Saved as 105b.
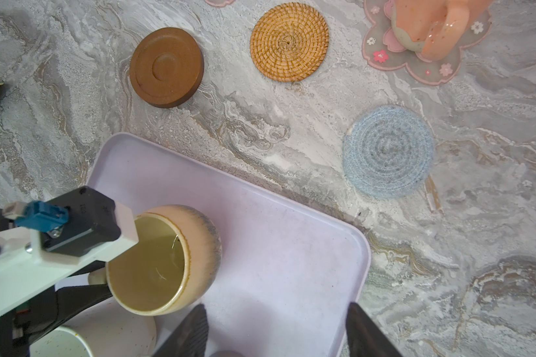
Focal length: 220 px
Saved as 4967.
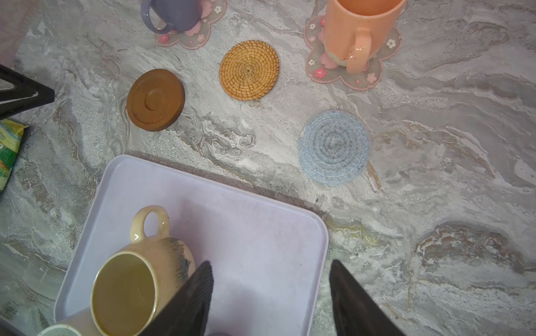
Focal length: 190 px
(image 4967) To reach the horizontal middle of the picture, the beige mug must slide right.
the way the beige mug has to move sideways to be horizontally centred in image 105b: left.
